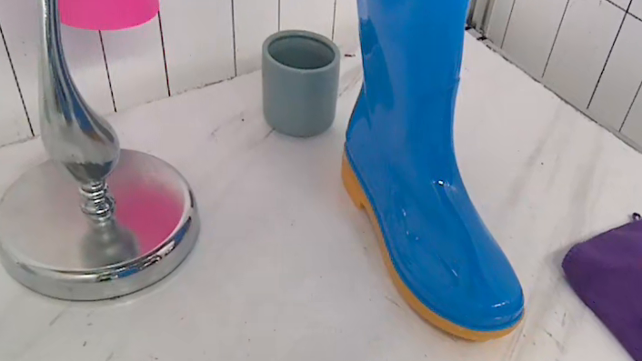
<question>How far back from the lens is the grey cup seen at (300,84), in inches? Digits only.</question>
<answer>22.2</answer>
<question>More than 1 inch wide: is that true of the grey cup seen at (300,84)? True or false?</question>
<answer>True</answer>
